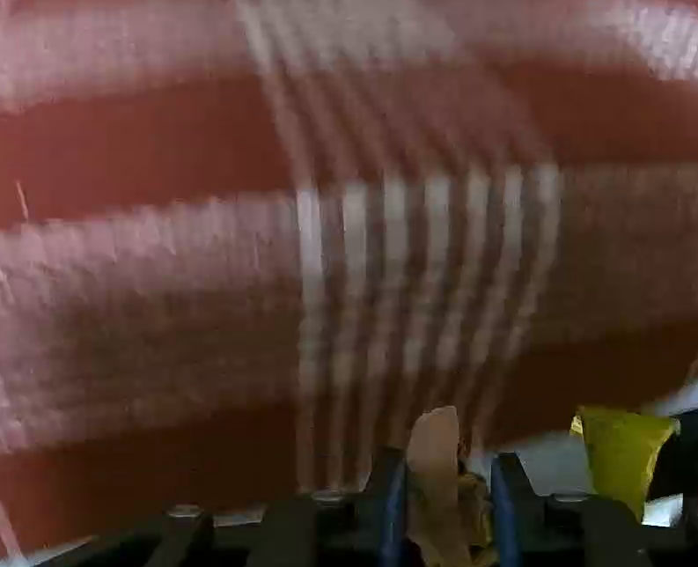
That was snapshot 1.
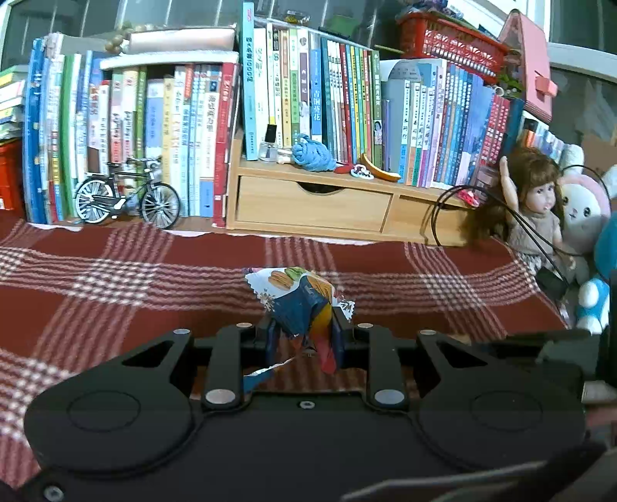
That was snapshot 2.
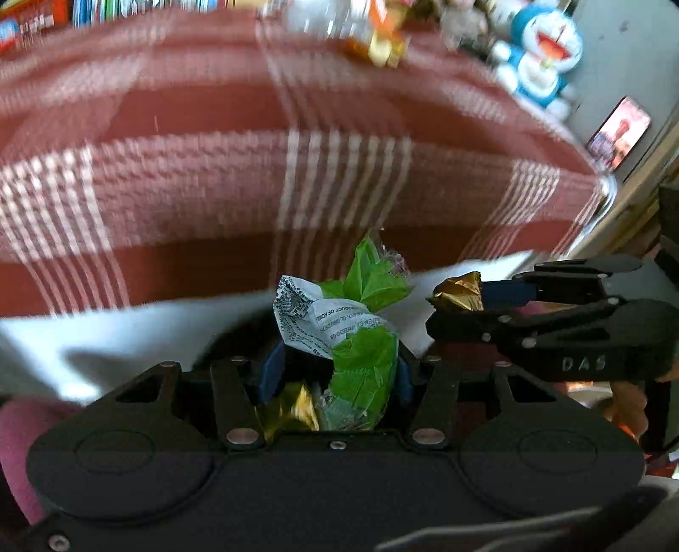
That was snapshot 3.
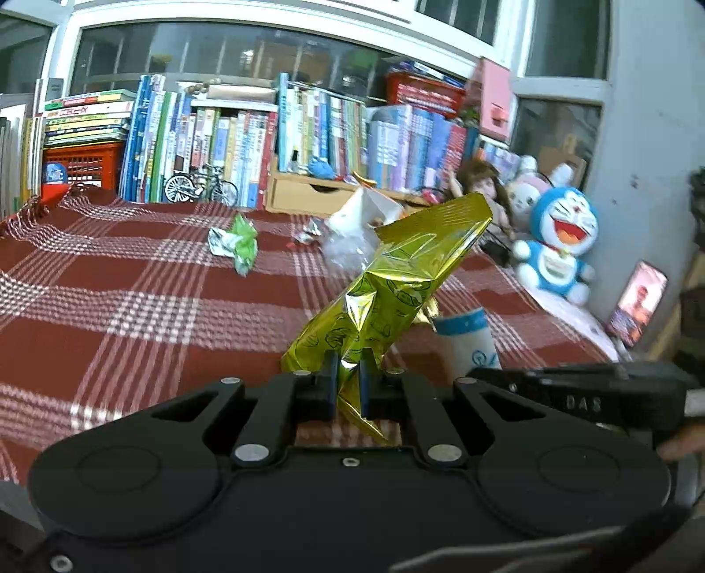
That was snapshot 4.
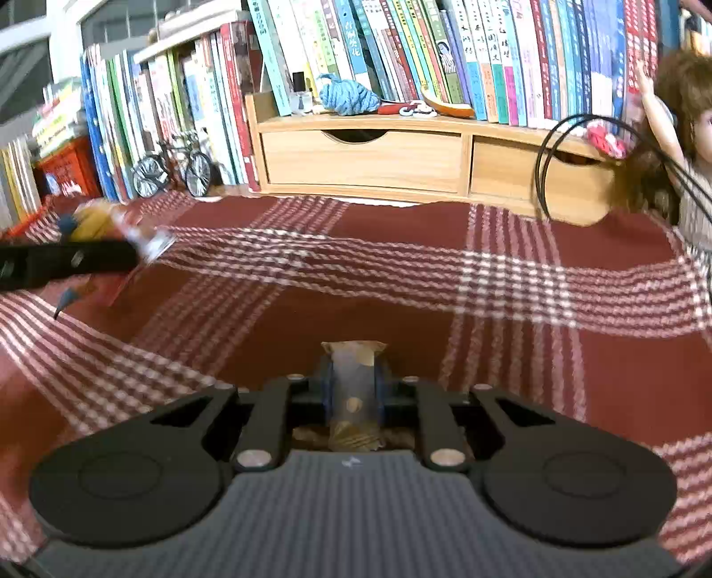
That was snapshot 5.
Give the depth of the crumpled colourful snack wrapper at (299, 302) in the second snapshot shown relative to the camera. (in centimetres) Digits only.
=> 13.1
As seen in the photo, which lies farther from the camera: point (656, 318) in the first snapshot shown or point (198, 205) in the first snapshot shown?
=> point (656, 318) in the first snapshot shown
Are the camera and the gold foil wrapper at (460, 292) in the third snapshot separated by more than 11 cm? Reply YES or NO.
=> YES
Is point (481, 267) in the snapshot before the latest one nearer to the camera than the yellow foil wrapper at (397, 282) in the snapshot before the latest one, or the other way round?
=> yellow foil wrapper at (397, 282) in the snapshot before the latest one
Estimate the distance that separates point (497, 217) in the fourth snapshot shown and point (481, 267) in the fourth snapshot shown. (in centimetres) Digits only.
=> 20.5
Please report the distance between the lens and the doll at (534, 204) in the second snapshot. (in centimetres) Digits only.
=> 36.8
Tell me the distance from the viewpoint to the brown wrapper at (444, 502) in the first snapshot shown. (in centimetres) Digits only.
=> 12.6
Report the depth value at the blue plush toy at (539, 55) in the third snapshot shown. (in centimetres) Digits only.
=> 42.9
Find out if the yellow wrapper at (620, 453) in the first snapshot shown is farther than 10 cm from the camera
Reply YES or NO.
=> YES
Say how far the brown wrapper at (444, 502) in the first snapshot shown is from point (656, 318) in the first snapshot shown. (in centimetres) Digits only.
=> 17.5
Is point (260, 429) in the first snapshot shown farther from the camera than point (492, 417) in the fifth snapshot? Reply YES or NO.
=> YES
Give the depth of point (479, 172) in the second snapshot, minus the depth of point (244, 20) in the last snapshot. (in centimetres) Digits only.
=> 17.8
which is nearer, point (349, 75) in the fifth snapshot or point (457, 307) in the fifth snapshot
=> point (457, 307) in the fifth snapshot
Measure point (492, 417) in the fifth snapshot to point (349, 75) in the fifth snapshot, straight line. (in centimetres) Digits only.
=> 40.3
